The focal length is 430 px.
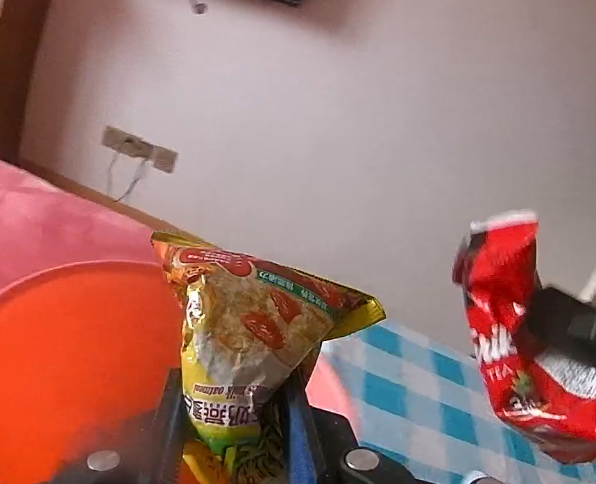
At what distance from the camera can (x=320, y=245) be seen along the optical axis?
1.662 meters

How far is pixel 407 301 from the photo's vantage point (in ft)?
5.531

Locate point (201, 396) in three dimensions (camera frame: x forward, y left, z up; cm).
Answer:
(9.9, 2.3, -3.8)

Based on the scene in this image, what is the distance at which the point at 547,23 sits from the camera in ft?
3.984

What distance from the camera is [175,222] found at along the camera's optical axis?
67.82 inches

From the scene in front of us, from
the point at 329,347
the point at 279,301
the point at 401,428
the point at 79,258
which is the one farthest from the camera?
the point at 79,258

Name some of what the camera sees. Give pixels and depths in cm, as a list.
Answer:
- orange basin [46,353]: 22.0 cm
- yellow wrapper [254,347]: 10.6 cm

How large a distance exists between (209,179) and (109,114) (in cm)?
51.8

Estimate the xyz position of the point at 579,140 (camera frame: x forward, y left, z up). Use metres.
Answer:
(1.339, -1.086, 0.399)

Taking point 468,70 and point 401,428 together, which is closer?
point 401,428

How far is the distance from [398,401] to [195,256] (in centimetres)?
41.6

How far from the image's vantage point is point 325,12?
1.351 metres

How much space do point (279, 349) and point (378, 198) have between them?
1500 mm

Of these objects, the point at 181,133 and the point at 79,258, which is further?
the point at 181,133

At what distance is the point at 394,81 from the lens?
140.6 centimetres

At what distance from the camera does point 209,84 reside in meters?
1.504

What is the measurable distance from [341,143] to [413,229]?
1.373 feet

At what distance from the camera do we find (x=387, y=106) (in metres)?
1.442
